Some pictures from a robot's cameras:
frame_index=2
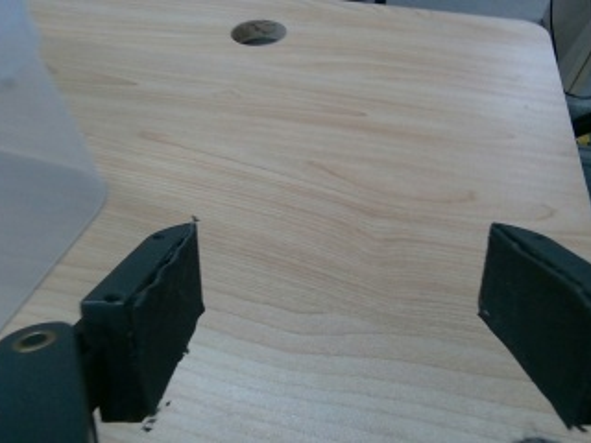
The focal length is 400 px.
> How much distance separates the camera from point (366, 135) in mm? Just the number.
262
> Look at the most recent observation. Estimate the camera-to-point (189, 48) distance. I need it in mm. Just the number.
344
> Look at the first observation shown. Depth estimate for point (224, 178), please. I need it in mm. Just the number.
240
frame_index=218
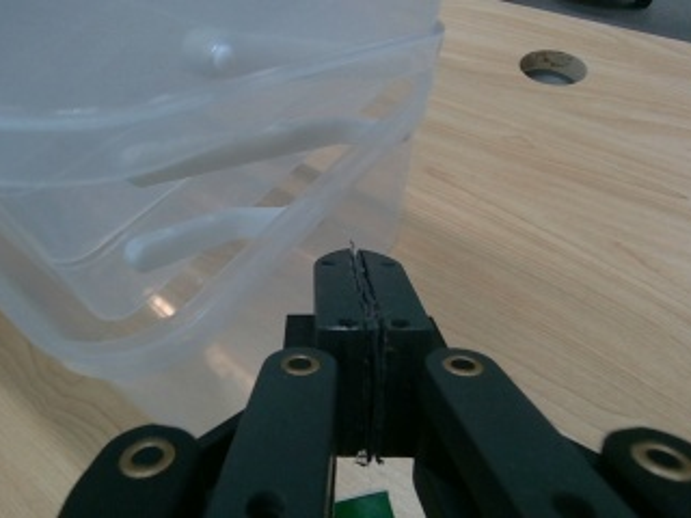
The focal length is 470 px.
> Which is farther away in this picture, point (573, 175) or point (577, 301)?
point (573, 175)
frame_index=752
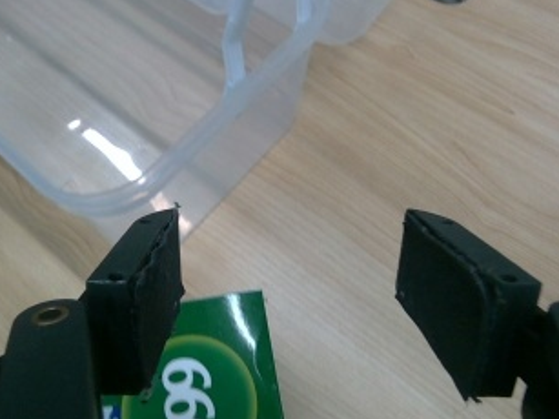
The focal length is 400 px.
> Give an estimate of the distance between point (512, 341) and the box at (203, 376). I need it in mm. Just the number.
122
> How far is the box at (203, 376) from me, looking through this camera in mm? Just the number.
158
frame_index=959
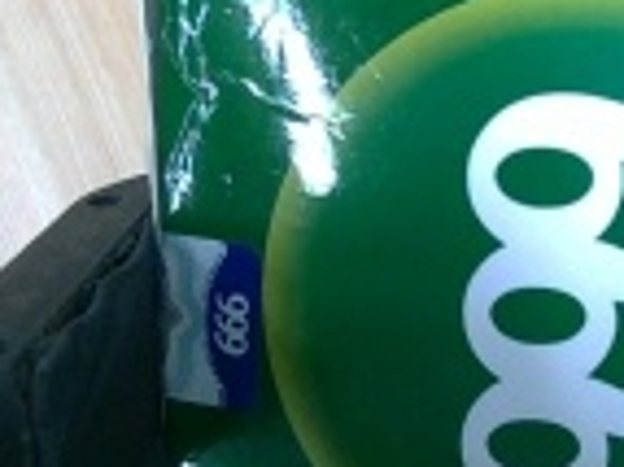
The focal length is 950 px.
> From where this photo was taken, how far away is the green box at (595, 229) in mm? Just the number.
74
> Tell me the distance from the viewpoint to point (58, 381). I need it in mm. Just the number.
71
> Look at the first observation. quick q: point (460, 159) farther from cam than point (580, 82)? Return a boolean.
false
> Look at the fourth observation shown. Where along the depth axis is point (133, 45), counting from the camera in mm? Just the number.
304
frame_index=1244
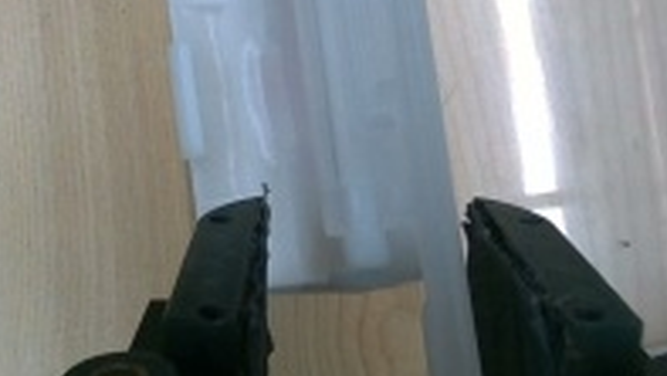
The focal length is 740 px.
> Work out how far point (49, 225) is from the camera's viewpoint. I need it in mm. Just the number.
179
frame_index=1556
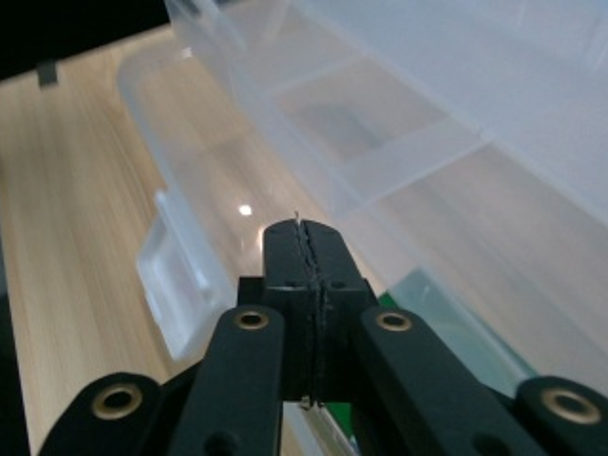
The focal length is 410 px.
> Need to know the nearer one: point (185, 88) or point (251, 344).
point (251, 344)
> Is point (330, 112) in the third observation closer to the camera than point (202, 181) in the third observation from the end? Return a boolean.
false
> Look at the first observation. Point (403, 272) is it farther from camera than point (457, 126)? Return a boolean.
false
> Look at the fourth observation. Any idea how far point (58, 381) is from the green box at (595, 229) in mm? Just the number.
41
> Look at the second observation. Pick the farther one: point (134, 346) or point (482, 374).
point (134, 346)
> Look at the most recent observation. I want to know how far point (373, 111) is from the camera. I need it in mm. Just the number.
376
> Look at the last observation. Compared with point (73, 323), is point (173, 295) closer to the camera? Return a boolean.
true
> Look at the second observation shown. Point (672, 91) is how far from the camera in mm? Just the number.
356
